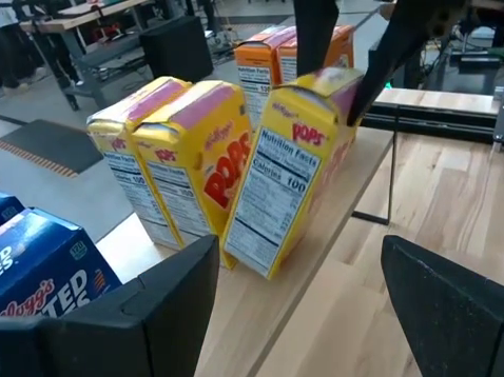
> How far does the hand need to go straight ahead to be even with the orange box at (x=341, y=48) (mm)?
234 millimeters.
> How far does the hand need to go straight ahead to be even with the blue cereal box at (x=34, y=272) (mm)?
17 millimeters.
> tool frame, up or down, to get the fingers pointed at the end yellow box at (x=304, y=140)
Up.
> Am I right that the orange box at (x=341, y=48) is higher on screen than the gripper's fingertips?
Yep.
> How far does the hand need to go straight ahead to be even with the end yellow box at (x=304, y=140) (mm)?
73 millimeters.
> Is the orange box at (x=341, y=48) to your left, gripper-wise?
Nope.
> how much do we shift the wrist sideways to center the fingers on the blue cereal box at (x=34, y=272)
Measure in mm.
104 millimeters to the left.
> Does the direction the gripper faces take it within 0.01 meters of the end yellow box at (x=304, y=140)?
Nope.
